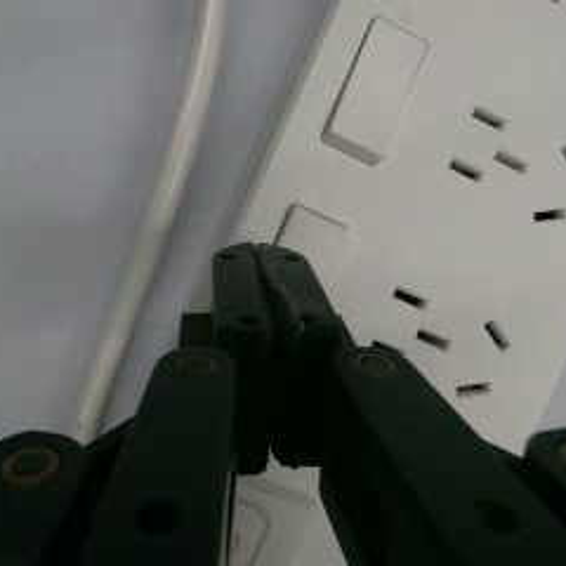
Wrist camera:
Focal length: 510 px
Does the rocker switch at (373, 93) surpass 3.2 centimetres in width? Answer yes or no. No.
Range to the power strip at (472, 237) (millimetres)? 116 millimetres.
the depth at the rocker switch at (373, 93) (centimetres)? 11 centimetres.
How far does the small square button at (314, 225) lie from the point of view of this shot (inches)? 4 inches.
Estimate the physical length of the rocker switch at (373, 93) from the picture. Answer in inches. 1 inch.
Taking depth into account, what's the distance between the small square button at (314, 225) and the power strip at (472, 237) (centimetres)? 4 centimetres.
